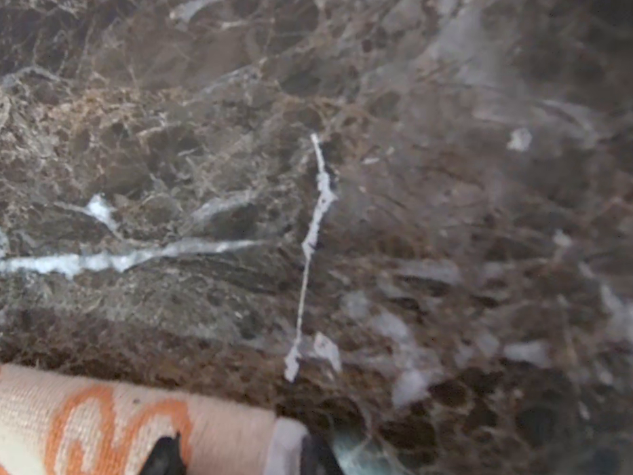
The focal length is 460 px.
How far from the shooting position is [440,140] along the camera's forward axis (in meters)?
0.100

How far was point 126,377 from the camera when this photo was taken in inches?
4.92

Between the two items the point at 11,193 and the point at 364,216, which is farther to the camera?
the point at 11,193

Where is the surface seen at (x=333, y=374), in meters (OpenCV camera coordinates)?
(0.003, 0.030, 0.111)

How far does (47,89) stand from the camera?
120mm

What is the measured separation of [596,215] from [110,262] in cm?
11.3

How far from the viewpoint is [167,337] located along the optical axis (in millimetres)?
120

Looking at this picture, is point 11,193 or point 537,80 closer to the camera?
point 537,80

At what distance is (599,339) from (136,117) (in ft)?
0.371

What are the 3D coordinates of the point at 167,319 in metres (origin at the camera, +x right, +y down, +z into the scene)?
(-0.041, 0.021, 0.120)

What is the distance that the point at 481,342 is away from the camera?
0.104 metres

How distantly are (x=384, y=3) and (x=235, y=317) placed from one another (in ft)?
0.252

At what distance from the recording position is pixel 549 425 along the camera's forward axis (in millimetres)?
103

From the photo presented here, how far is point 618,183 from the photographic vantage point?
9.5cm

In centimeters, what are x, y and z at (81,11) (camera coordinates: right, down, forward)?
(-6.6, -6.0, 11.5)

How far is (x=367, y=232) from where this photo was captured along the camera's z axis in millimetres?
106

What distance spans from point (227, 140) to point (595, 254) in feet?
0.260

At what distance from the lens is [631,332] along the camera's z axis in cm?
9.8

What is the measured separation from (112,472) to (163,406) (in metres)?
0.018

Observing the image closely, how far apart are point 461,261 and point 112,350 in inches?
3.70
